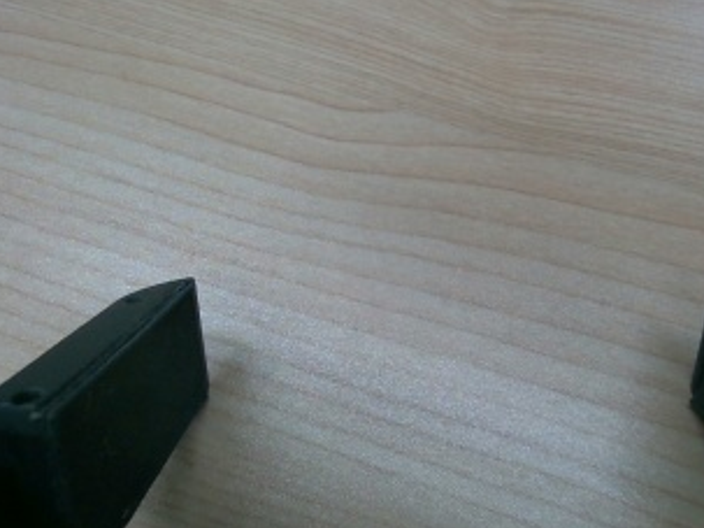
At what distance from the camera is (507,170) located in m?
0.116

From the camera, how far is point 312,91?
5.24 inches

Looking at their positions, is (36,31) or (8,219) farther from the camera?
(36,31)

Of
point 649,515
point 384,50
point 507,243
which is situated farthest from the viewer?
point 384,50

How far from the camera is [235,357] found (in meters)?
0.104

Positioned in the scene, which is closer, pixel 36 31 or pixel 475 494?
pixel 475 494

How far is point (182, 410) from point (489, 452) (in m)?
0.054

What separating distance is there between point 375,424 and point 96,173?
9.0 cm

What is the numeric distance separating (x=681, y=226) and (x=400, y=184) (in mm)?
64

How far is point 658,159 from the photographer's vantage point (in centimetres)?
11.4

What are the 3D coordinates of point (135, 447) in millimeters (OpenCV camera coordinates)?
(-28, 24, 68)

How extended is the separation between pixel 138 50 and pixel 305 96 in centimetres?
5.1

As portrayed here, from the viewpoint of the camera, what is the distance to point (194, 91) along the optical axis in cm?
13.7

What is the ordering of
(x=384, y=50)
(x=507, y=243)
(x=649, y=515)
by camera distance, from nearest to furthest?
(x=649, y=515) → (x=507, y=243) → (x=384, y=50)

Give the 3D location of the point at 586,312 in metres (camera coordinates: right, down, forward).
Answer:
(0.049, 0.010, 0.100)

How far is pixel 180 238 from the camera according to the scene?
0.118 m

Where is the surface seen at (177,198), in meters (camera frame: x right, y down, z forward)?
(-0.040, -0.015, 0.122)

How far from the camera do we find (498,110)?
124mm

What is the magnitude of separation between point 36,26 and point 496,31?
0.431 ft

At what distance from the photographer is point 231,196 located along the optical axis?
0.121 m

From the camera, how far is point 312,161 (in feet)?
0.404

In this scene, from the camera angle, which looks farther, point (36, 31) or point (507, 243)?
point (36, 31)

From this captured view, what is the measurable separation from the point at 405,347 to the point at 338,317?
1.5 cm
